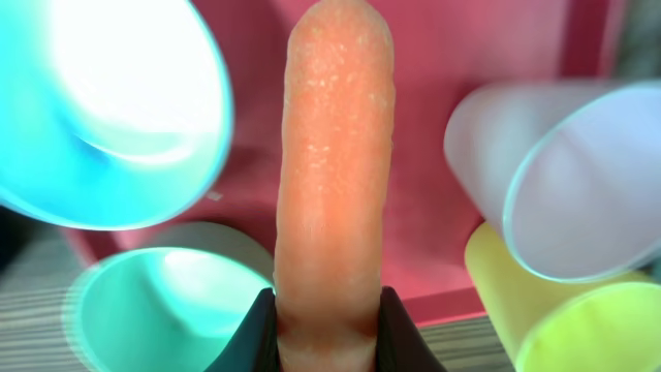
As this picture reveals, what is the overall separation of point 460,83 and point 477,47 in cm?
1.9

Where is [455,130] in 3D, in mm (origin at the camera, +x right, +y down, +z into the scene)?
(65, -29, 173)

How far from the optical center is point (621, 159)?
0.12 metres

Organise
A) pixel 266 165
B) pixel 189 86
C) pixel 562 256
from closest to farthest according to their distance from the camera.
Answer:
pixel 562 256 < pixel 189 86 < pixel 266 165

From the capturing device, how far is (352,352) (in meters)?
0.07

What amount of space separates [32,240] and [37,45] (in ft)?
0.40

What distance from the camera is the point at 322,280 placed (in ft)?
0.24

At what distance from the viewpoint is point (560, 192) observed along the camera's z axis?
0.419ft

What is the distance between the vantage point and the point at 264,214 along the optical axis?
0.21m

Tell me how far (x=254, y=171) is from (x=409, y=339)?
14.7 centimetres

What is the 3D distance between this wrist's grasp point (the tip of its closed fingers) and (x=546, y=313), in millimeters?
106

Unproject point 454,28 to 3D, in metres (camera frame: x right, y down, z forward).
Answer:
(0.063, -0.080, 0.169)

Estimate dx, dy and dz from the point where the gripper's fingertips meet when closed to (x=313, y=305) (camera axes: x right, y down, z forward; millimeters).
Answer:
(-3, -8, -22)

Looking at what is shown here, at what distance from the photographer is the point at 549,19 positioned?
16.9 cm

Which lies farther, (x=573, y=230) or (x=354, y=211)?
(x=573, y=230)

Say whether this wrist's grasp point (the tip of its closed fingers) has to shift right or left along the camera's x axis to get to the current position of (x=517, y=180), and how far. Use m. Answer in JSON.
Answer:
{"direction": "right", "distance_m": 0.062}

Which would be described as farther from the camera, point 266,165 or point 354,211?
point 266,165

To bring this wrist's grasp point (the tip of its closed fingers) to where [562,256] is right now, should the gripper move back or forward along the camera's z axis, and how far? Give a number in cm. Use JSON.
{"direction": "forward", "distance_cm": 3.0}

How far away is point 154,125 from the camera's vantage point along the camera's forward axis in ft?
0.58

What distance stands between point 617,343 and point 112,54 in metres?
0.28

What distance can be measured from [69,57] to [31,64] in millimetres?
16

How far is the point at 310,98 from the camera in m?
0.07

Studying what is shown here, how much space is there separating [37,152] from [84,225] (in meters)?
0.04

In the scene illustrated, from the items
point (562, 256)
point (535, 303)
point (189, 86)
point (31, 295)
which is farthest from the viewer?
point (31, 295)

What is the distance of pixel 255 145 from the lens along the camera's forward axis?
18.7 centimetres

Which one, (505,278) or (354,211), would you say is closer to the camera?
(354,211)

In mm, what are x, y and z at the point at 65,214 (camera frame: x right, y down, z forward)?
(-120, 12, 150)
